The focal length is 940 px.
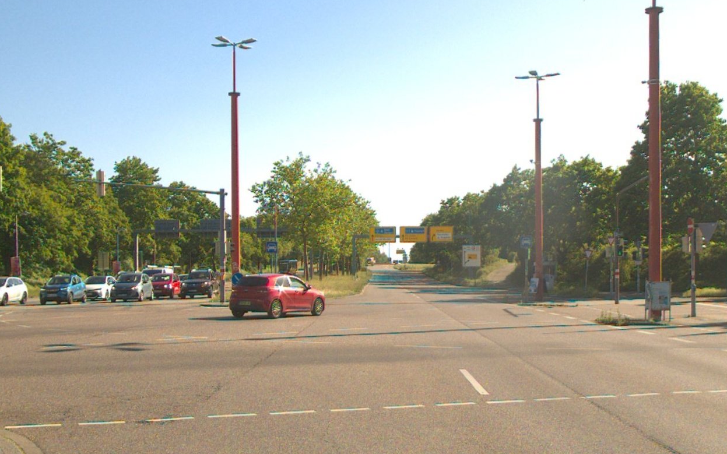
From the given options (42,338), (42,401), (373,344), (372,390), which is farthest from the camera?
(42,338)

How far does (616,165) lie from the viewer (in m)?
74.4

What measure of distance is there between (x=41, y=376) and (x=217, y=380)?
2.80 metres

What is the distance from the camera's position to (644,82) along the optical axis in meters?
32.1

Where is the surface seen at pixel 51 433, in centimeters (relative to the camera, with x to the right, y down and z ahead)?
(-306, 193, 921)

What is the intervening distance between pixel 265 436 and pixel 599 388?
563cm

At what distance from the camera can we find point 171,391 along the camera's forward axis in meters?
12.2

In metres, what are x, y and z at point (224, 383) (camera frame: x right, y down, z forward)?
(-1.94, 2.10, 13.15)

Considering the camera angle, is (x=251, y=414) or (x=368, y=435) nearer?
(x=368, y=435)

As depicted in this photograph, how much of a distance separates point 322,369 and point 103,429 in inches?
229

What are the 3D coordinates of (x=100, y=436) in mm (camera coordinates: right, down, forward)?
(-2521, 1921, 9000)

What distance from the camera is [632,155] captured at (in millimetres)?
68234

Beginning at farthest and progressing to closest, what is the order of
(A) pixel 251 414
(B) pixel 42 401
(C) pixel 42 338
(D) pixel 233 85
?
1. (D) pixel 233 85
2. (C) pixel 42 338
3. (B) pixel 42 401
4. (A) pixel 251 414

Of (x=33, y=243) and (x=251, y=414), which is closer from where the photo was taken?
(x=251, y=414)

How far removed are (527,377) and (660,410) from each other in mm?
3485

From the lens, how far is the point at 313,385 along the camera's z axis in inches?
509

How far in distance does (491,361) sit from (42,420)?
867 cm

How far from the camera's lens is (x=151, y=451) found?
27.5 ft

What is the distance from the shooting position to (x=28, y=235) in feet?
243

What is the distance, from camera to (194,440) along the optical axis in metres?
8.87

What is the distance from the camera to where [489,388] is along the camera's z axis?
12821 mm

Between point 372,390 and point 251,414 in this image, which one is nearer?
point 251,414

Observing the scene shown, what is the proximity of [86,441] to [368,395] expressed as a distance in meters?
4.21
